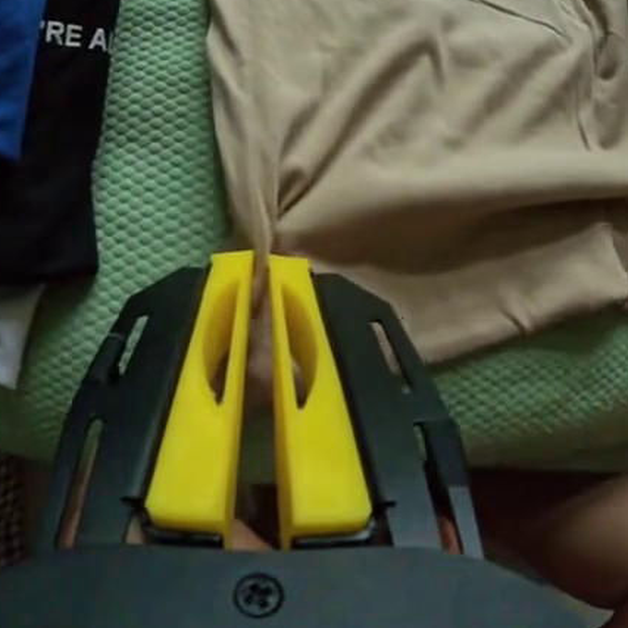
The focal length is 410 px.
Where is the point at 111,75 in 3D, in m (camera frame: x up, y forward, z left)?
(0.137, 0.194, 0.115)

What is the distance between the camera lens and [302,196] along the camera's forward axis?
207mm

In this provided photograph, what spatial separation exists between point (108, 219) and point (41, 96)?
7.2 centimetres

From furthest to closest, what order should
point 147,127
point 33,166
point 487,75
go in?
1. point 487,75
2. point 147,127
3. point 33,166

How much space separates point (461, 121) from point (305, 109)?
0.099 metres

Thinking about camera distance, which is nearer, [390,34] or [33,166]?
[33,166]

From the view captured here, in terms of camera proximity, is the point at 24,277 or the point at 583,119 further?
the point at 583,119

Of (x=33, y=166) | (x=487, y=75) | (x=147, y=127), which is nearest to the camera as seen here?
(x=33, y=166)

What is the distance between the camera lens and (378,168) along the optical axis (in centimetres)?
21.3

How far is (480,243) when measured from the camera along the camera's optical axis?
234 millimetres

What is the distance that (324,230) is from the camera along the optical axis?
0.206 m

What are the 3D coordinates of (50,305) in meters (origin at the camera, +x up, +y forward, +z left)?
(0.003, 0.185, 0.136)

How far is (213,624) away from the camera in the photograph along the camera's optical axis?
4.6 cm

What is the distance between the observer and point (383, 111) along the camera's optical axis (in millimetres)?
223

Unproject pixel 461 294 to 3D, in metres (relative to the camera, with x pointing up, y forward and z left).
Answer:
(0.010, 0.231, -0.085)

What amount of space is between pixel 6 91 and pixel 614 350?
0.366m

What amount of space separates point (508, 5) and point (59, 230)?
0.335 metres

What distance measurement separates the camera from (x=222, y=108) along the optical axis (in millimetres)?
200

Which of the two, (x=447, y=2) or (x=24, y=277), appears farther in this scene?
(x=447, y=2)

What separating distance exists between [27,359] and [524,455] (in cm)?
30.1

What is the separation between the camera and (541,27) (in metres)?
0.234

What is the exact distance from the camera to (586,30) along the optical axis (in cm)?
24.2

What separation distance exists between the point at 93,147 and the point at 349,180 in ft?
0.445
